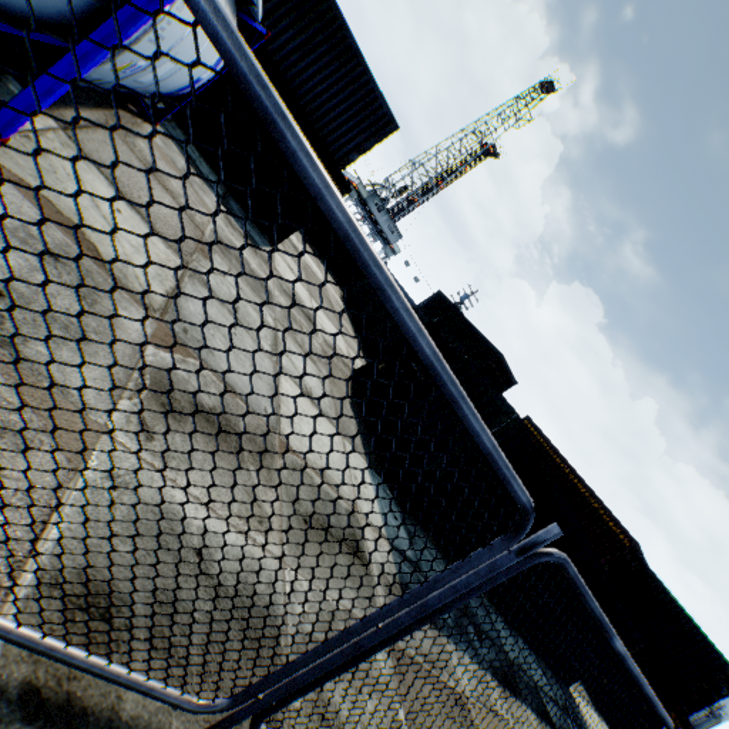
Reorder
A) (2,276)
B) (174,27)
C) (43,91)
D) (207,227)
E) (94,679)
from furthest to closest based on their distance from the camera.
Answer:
(207,227) → (174,27) → (43,91) → (2,276) → (94,679)

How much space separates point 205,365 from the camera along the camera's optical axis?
5267 millimetres

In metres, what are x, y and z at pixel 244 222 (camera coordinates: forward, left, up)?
(1.29, 0.32, 0.38)

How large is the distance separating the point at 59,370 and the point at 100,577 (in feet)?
4.83

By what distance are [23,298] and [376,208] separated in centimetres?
5970

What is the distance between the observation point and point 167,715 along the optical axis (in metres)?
2.32

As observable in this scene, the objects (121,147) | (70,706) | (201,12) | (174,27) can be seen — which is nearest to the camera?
(201,12)

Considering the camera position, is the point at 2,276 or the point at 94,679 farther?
the point at 2,276

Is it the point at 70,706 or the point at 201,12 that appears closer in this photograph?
the point at 201,12

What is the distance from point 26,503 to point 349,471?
18.0ft

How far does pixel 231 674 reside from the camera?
9.32 feet

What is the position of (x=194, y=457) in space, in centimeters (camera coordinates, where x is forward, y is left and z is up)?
(396, 145, -81)

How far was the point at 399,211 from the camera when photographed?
65319 mm

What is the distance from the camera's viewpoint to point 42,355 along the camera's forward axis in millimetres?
3172

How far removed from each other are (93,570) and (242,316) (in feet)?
17.8

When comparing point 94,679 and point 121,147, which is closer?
point 94,679

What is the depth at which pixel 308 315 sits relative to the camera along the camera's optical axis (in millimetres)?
12919

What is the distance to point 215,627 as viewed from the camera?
9.76ft

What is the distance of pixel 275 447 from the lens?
556cm

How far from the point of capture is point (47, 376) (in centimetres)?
309

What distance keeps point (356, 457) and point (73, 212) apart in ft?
18.6

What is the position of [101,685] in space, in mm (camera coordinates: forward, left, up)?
(2150, 1247, -1535)

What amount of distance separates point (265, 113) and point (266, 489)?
13.6 ft
